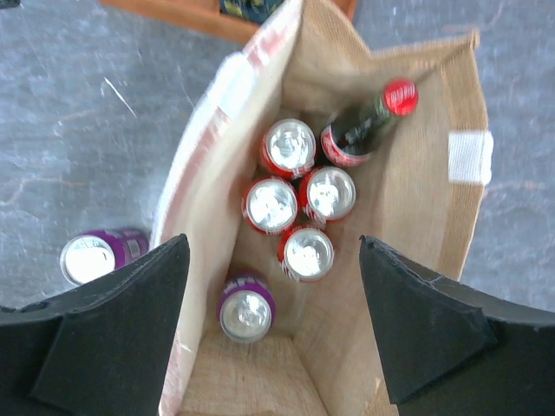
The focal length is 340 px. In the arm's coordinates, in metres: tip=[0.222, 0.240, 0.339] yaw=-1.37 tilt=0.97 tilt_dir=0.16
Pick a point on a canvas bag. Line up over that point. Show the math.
Canvas bag: pixel (305, 65)
Going straight down, the gripper lands at: (260, 240)
Error right in the image ≈ 0.037 m
Error up in the image ≈ 0.157 m
Image right, in the arm's axes = (cos(yaw), sin(yaw)) = (cos(-1.37), sin(-1.37)) = (0.199, -0.980)
Image up, in the arm's axes = (-sin(yaw), cos(yaw)) = (0.980, 0.199)
Move = error right × image right + error up × image up = 0.037 × (0.199, -0.980) + 0.157 × (0.980, 0.199) = (0.161, -0.005) m
Goal = tip + move = (0.222, 0.240) + (0.161, -0.005) = (0.383, 0.235) m
Length of the move = √(0.161² + (-0.005)²) = 0.161 m
Lined up to begin with (within 0.02 m)? 0.161 ≥ 0.02, so no
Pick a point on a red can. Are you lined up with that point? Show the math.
Red can: pixel (270, 201)
Going straight down, the gripper lands at: (260, 240)
Error right in the image ≈ 0.010 m
Error up in the image ≈ 0.042 m
Image right, in the arm's axes = (cos(yaw), sin(yaw)) = (cos(-1.37), sin(-1.37)) = (0.199, -0.980)
Image up, in the arm's axes = (-sin(yaw), cos(yaw)) = (0.980, 0.199)
Move = error right × image right + error up × image up = 0.010 × (0.199, -0.980) + 0.042 × (0.980, 0.199) = (0.043, -0.001) m
Goal = tip + move = (0.222, 0.240) + (0.043, -0.001) = (0.265, 0.239) m
Length of the move = √(0.043² + (-0.001)²) = 0.043 m
Lined up (within 0.02 m)? 0.043 ≥ 0.02, so no
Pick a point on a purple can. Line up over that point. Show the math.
Purple can: pixel (247, 305)
Going straight down, the gripper lands at: (260, 240)
Error right in the image ≈ -0.016 m
Error up in the image ≈ -0.067 m
Image right, in the arm's axes = (cos(yaw), sin(yaw)) = (cos(-1.37), sin(-1.37)) = (0.199, -0.980)
Image up, in the arm's axes = (-sin(yaw), cos(yaw)) = (0.980, 0.199)
Move = error right × image right + error up × image up = -0.016 × (0.199, -0.980) + (-0.067) × (0.980, 0.199) = (-0.069, 0.002) m
Goal = tip + move = (0.222, 0.240) + (-0.069, 0.002) = (0.153, 0.242) m
Length of the move = √((-0.069)² + 0.002²) = 0.069 m
Lined up to begin with (within 0.02 m)? 0.069 ≥ 0.02, so no
